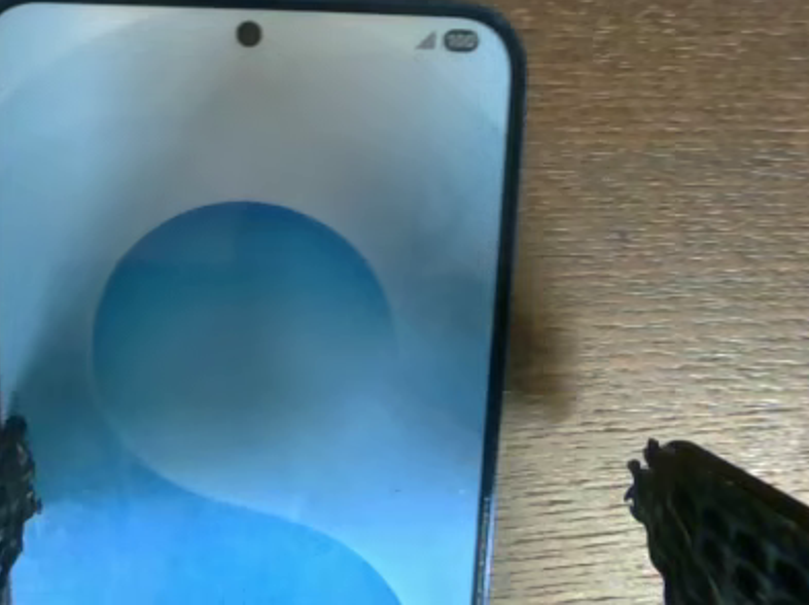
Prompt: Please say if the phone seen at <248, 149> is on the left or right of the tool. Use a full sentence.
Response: Aligning the TCP with the phone seen at <248, 149> requires a shift to the left.

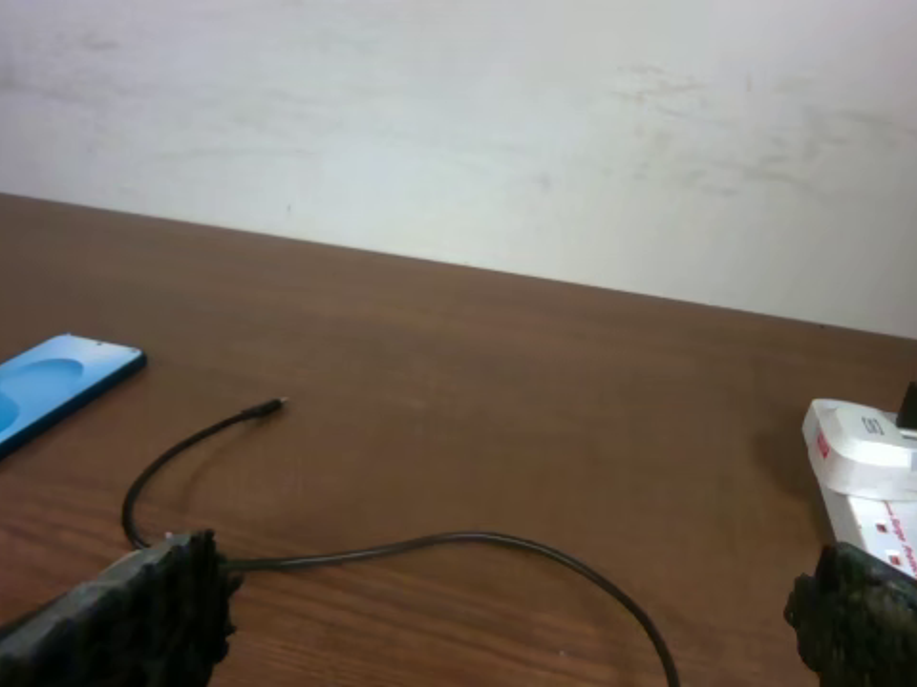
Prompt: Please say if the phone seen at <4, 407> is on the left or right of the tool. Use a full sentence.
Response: Aligning the TCP with the phone seen at <4, 407> requires a shift to the left.

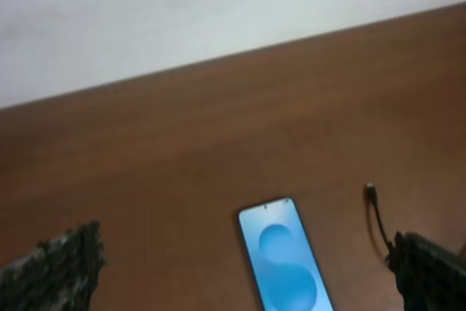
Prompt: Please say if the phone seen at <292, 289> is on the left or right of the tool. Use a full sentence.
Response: Aligning the TCP with the phone seen at <292, 289> requires a shift to the right.

